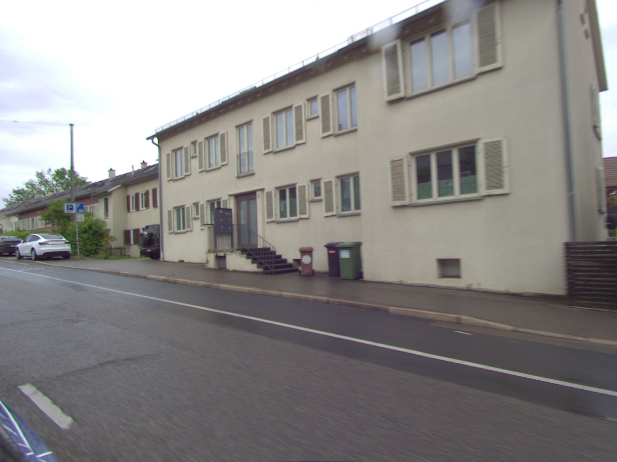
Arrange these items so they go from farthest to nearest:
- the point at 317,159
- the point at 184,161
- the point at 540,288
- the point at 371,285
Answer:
the point at 184,161
the point at 317,159
the point at 371,285
the point at 540,288

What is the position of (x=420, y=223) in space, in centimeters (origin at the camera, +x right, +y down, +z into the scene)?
(275, -17, 941)

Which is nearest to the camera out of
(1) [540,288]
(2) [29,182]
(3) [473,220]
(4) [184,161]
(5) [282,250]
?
(1) [540,288]

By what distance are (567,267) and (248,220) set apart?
1129 cm

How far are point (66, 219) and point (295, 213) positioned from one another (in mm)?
22966

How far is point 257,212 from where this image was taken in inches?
595

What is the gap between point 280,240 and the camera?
47.3ft

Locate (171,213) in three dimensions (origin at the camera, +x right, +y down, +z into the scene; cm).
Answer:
(-693, -85, 1963)

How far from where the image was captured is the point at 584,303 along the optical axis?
261 inches

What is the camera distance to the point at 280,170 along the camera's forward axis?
14447 millimetres

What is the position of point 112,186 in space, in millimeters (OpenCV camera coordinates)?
(-19155, -4272, 38060)

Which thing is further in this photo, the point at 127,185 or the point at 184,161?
the point at 127,185

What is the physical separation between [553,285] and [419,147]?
4.18m

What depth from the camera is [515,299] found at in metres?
7.87

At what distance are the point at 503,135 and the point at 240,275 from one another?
925 cm

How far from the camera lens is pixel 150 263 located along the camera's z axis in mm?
21468

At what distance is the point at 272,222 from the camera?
1465 centimetres

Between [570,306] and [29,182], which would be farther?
[29,182]

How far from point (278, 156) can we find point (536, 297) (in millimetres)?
9833

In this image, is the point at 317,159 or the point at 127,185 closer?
the point at 317,159

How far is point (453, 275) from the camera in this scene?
9201mm

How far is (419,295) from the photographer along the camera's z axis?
8.98 meters

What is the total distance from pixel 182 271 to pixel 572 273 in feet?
43.5
